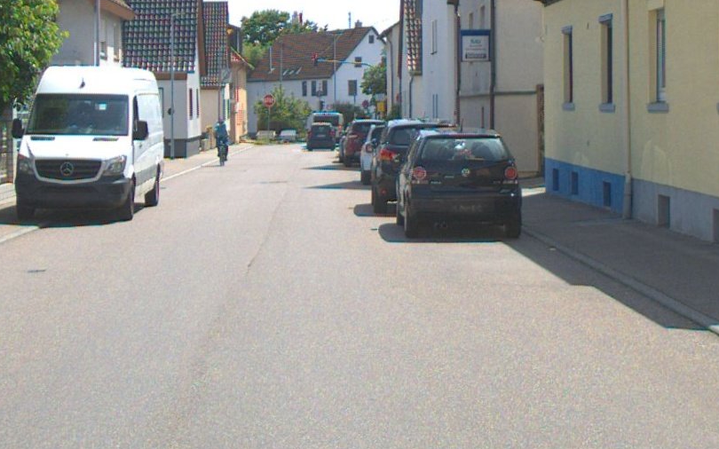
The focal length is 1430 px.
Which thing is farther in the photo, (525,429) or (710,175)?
(710,175)

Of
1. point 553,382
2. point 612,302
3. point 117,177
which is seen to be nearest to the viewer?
point 553,382

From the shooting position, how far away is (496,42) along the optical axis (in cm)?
3641

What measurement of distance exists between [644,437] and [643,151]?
13.9 meters

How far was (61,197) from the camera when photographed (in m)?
23.7

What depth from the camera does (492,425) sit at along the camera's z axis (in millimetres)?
7468

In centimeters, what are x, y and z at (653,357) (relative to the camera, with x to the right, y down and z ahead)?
(196, 84, 969)

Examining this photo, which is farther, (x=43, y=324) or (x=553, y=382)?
(x=43, y=324)

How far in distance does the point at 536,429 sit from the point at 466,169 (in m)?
12.3

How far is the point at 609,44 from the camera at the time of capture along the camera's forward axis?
23.5 metres

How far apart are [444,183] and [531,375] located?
10.8 metres

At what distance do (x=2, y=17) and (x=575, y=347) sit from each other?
1529 centimetres

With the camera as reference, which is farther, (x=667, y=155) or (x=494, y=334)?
(x=667, y=155)

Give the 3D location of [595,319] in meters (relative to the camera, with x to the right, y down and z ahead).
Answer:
(1.85, 0.71, 11.43)

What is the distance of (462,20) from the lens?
44.6m

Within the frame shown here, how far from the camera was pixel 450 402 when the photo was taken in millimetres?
8050

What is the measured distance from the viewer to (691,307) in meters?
12.0

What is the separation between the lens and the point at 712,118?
17.2 metres

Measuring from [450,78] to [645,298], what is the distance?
126 feet

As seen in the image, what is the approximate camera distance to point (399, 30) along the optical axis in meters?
73.6

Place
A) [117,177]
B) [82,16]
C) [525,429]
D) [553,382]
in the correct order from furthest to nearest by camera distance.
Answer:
[82,16], [117,177], [553,382], [525,429]

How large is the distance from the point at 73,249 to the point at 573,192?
10746mm

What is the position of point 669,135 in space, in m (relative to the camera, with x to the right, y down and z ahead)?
(4.14, -1.13, 19.23)
